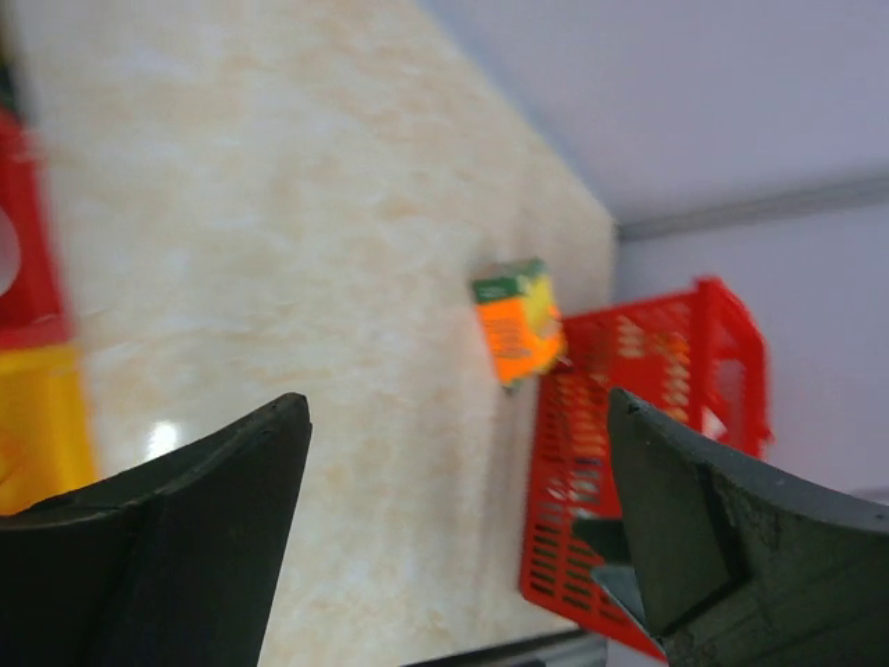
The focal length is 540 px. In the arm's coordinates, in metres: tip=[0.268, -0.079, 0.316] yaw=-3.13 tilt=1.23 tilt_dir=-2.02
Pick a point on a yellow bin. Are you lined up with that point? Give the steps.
Yellow bin: at (47, 459)
Going straight down, the gripper lands at: (83, 407)
Error right in the image ≈ -0.025 m
Error up in the image ≈ -0.029 m
Image right, in the arm's axes = (cos(yaw), sin(yaw)) = (cos(-3.13), sin(-3.13)) = (-1.000, -0.012)
Image up, in the arm's axes = (-sin(yaw), cos(yaw)) = (0.012, -1.000)
Move = error right · image right + error up · image up = -0.025 · (-1.000, -0.012) + (-0.029) · (0.012, -1.000) = (0.025, 0.029) m
Target = tip + move = (0.268, -0.079) + (0.025, 0.029) = (0.293, -0.050) m
Length of the move = √(0.025² + 0.029²) = 0.038 m
Lined up (within 0.02 m)? 0.038 ≥ 0.02, so no
